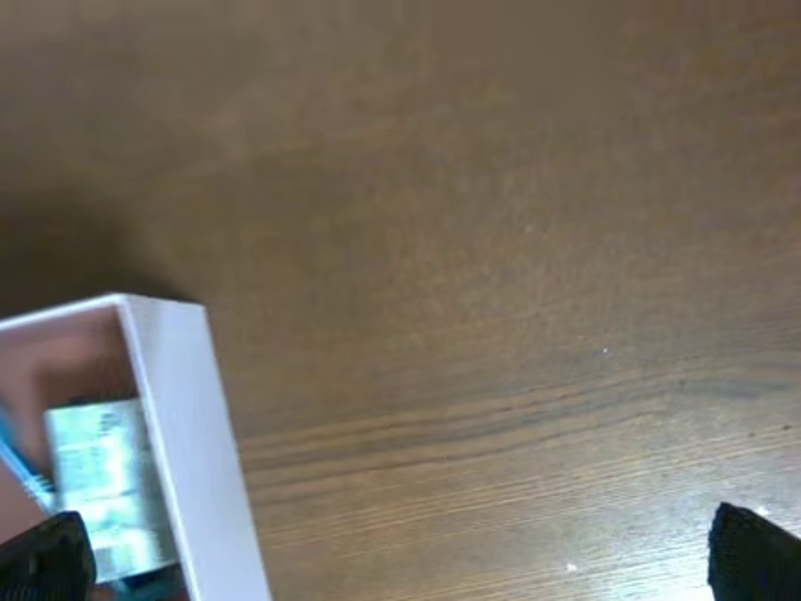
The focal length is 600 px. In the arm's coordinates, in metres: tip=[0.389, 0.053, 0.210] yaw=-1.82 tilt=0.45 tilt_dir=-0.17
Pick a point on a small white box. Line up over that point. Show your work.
Small white box: pixel (165, 327)
Spot straight below the gripper: (395, 405)
Offset right in the picture ≈ -0.100 m
Offset up in the picture ≈ 0.039 m
Picture right, in the arm's axes = (cos(yaw), sin(yaw)) = (cos(-1.82), sin(-1.82)) = (-0.247, -0.969)
Picture up, in the arm's axes = (-sin(yaw), cos(yaw)) = (0.969, -0.247)
Move = offset right × picture right + offset up × picture up = -0.100 × (-0.247, -0.969) + 0.039 × (0.969, -0.247) = (0.062, 0.087) m
New position = tip + move = (0.389, 0.053) + (0.062, 0.087) = (0.451, 0.140) m
Length of the move = √(0.062² + 0.087²) = 0.107 m
Lined up already (within 0.02 m)? 0.107 ≥ 0.02, so no
